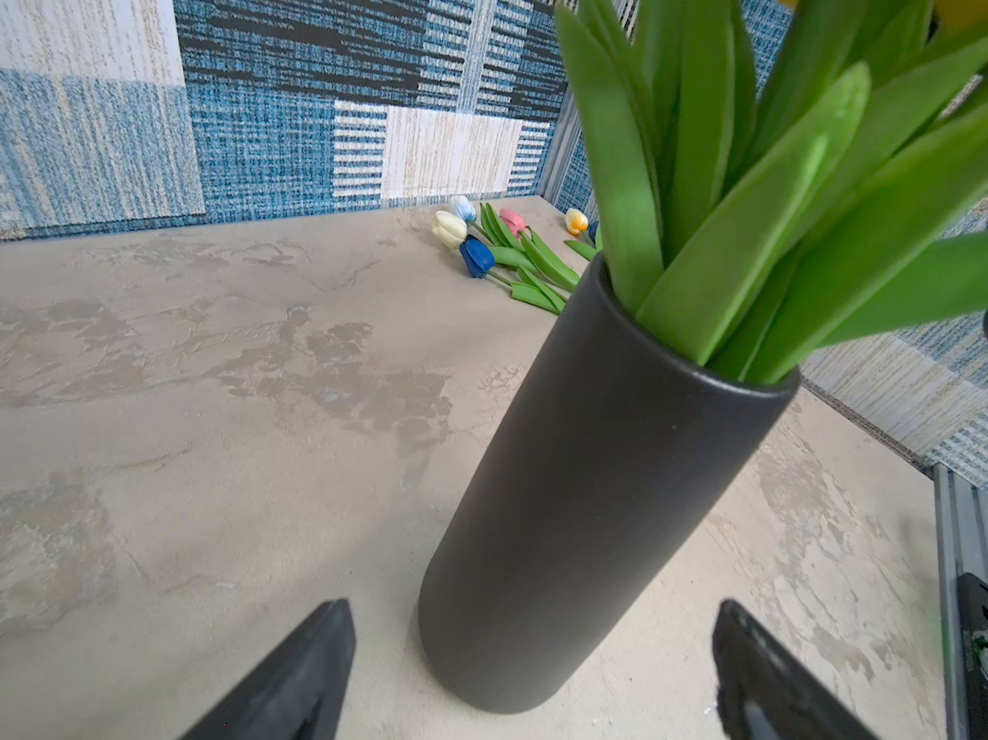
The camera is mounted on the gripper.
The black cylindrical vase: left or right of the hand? right
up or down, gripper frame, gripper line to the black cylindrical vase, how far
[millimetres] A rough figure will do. up: 21
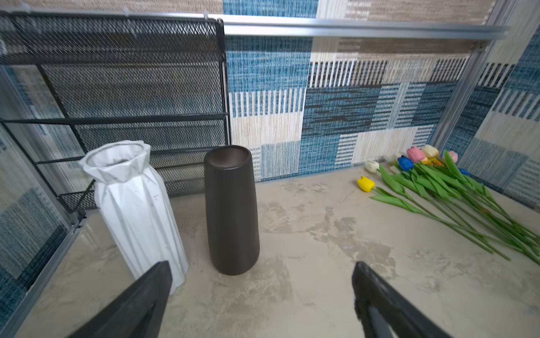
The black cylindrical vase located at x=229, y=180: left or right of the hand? left
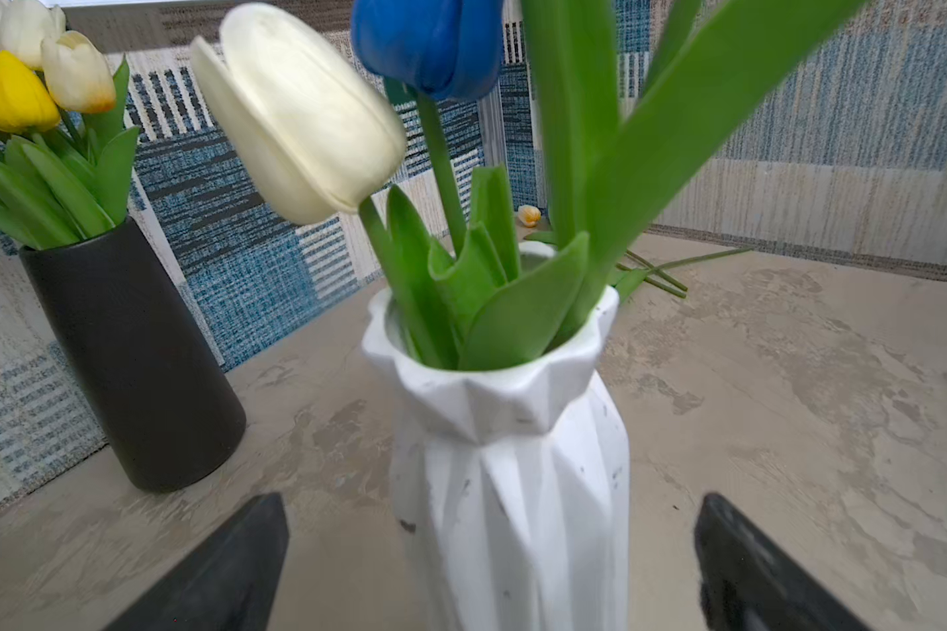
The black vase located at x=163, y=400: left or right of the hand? left
